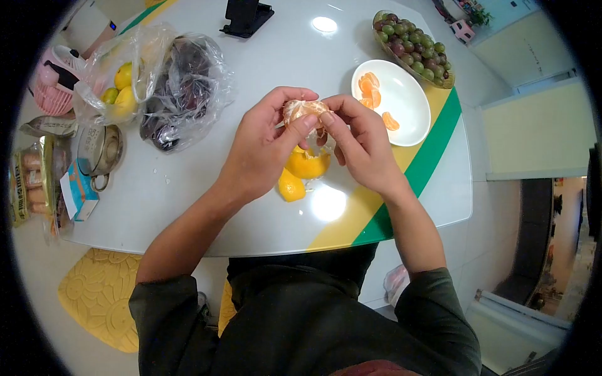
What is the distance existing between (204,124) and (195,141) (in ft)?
0.129

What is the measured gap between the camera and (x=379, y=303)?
113.2 cm

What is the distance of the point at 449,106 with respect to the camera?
0.363m

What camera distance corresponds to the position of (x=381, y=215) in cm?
32.7

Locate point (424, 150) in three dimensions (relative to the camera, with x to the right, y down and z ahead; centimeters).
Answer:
(24.1, -8.6, 34.6)

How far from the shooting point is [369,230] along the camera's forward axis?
1.060 ft

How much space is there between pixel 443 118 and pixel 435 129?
51 mm

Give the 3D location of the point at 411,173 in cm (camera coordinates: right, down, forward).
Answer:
(20.3, -3.5, 34.2)

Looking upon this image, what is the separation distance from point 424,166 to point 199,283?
119.1cm

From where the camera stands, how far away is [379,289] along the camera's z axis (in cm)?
112.3

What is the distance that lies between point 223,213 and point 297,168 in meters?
0.123

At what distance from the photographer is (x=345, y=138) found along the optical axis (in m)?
0.204

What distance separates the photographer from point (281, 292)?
1.146 ft

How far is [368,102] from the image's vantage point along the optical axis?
286mm

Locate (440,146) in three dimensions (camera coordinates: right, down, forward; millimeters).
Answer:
(298, -102, 354)

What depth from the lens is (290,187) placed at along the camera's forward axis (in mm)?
279
